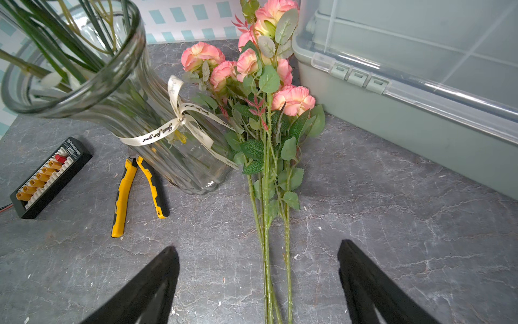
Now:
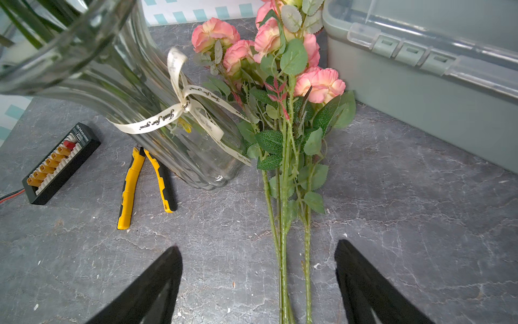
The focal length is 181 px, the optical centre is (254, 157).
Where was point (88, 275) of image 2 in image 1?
[81, 284]
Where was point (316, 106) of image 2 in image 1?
[292, 118]
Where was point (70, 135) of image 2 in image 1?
[61, 149]
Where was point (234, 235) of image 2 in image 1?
[223, 235]
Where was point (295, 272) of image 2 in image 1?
[278, 264]
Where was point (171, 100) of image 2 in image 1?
[168, 115]
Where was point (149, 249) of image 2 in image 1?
[143, 254]
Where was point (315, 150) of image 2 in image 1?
[291, 156]
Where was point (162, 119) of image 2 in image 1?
[162, 132]
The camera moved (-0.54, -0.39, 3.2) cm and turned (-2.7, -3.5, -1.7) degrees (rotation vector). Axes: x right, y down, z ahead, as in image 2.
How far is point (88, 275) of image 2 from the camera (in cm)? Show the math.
Same point in image 1: (81, 284)
Lens distortion: small, but non-square pixels can throw off triangulation
Depth by eye ≈ 27.0 cm
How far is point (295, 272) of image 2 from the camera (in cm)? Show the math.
Same point in image 1: (278, 264)
Lens distortion: small, but non-square pixels can throw off triangulation
Depth by eye ≈ 21.2 cm
